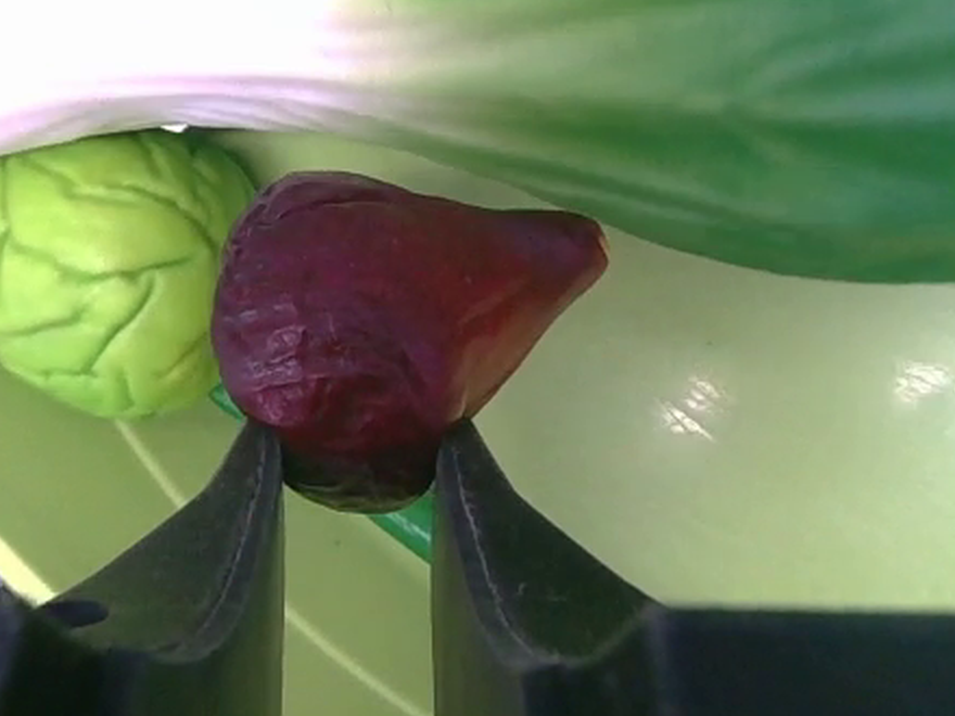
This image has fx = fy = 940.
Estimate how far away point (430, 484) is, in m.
0.138
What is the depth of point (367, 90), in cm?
15.5
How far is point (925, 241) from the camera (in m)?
0.144
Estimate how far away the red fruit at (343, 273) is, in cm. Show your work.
True size ≈ 4.5 cm
Edge pixels: (255, 202), (491, 393)
Size in pixels = √((491 - 255)² + (393 - 202)²) = 304 px
Distance from the camera = focal length × true size / size in pixels = 940 × 4.5 / 304 = 13.9 cm
